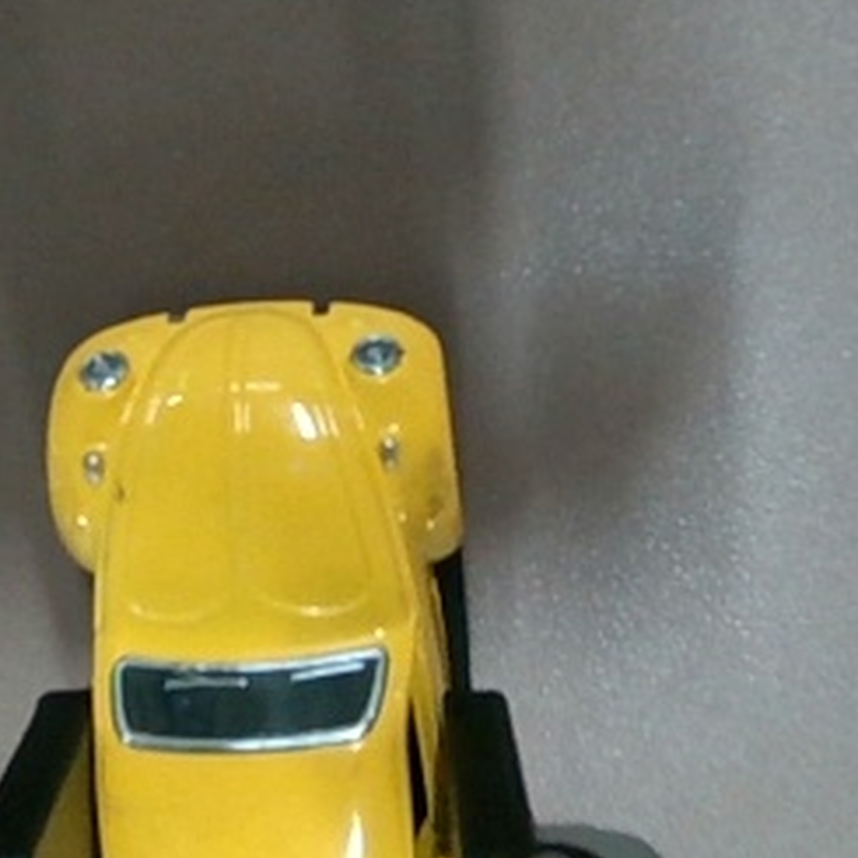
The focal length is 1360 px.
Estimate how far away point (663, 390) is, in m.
0.158
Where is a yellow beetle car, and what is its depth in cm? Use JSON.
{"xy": [257, 674], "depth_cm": 13.7}
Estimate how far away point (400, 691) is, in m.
0.138
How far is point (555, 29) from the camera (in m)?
0.150
